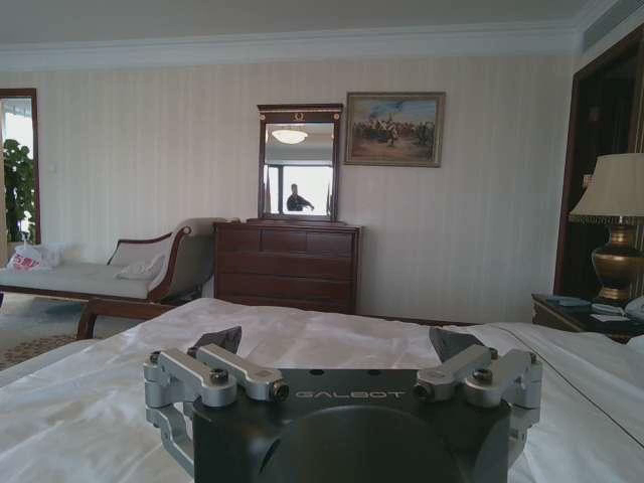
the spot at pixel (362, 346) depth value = 1.21 m
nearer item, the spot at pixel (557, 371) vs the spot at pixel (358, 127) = the spot at pixel (557, 371)
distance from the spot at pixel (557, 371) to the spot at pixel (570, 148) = 2.70 m
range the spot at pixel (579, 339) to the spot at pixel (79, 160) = 4.27 m
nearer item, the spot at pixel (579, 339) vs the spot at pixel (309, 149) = the spot at pixel (579, 339)
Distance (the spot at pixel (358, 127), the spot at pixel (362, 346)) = 2.53 m
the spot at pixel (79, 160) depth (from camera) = 3.85 m
